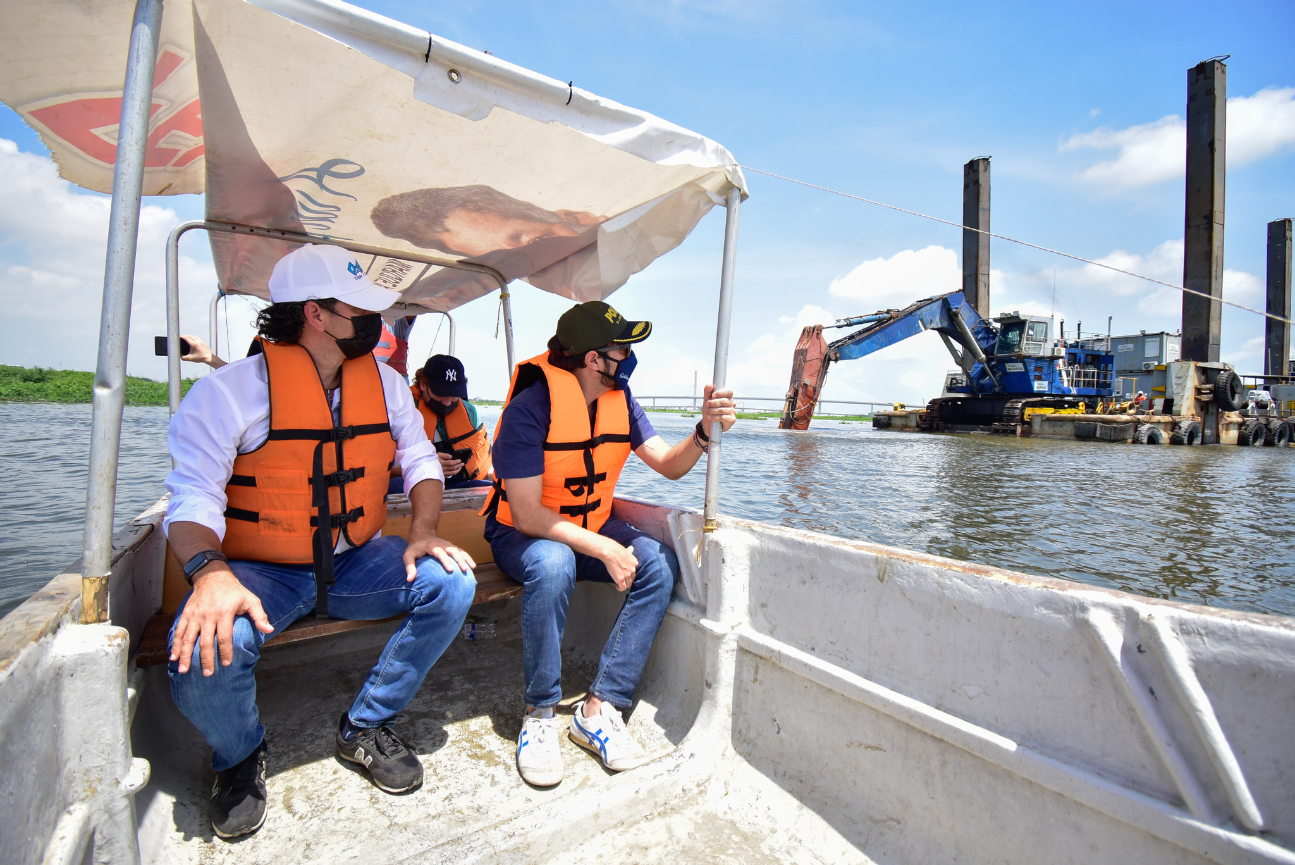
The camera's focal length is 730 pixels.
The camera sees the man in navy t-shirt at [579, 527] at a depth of 1.76 meters.
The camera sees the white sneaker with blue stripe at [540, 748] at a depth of 1.60 meters.
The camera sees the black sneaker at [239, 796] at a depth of 1.39 meters.
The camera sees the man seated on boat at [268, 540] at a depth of 1.48 meters.
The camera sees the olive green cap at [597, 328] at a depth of 1.81 meters.
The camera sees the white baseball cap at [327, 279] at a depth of 1.54 meters.
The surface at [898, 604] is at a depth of 1.37 meters.
